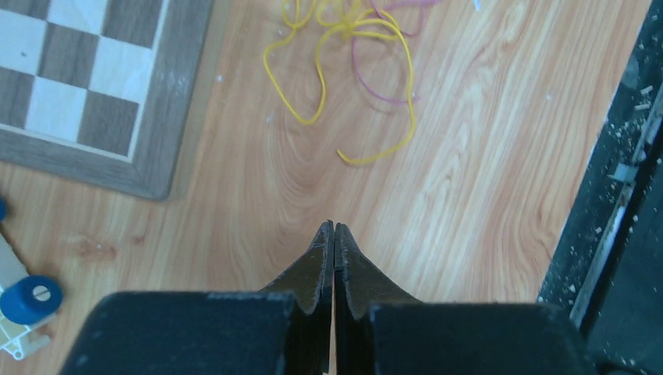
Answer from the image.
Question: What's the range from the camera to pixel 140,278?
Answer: 22.0 centimeters

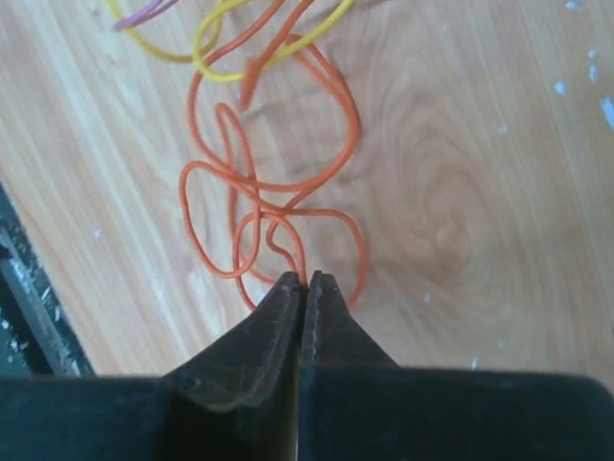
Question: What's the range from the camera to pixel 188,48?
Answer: 15.6 centimeters

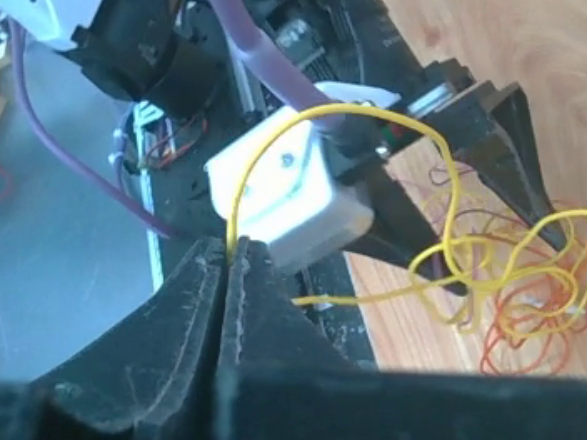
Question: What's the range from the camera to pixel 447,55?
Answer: 49.3 centimeters

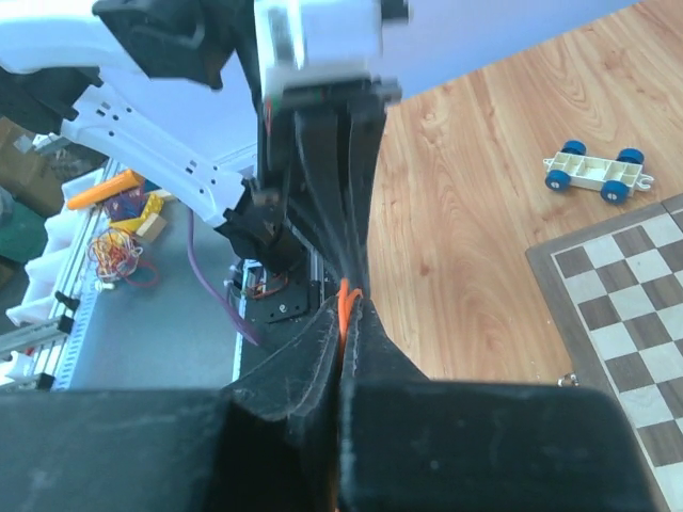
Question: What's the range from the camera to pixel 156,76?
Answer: 33.5 centimeters

